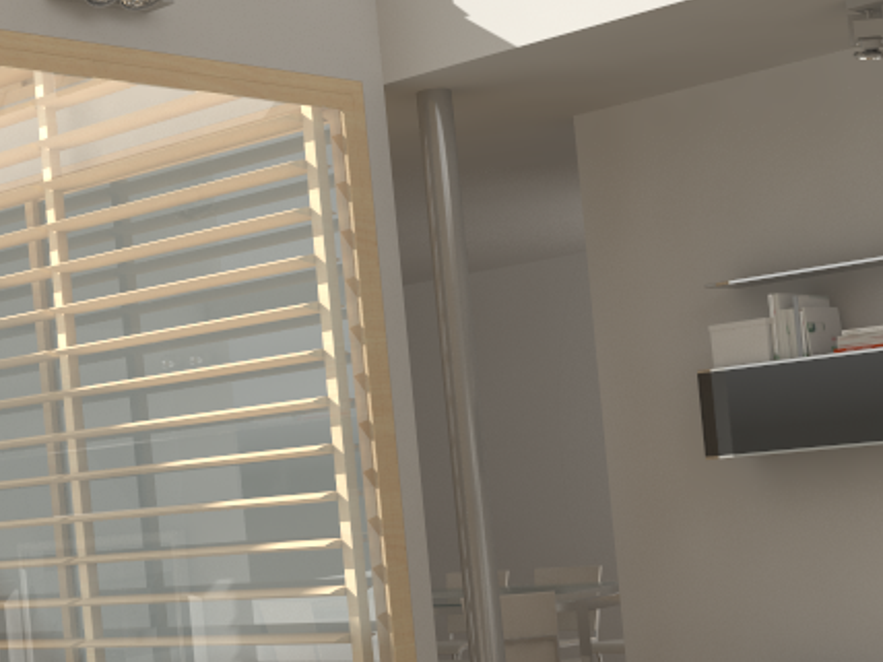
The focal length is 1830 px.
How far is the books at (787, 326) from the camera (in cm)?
626.7
